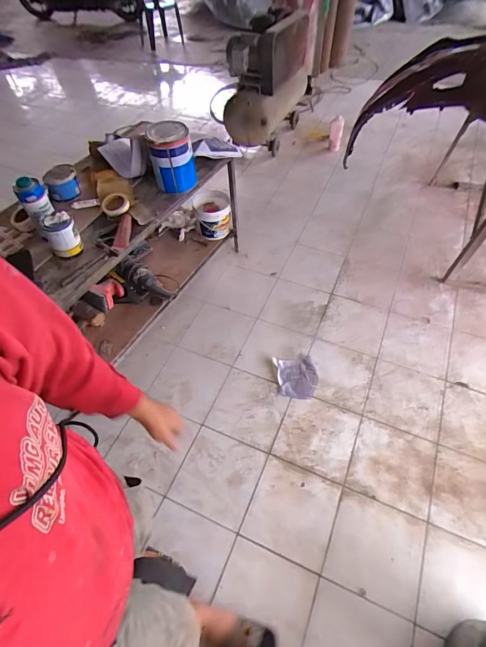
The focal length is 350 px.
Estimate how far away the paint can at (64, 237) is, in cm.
117.2
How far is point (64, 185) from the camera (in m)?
1.325
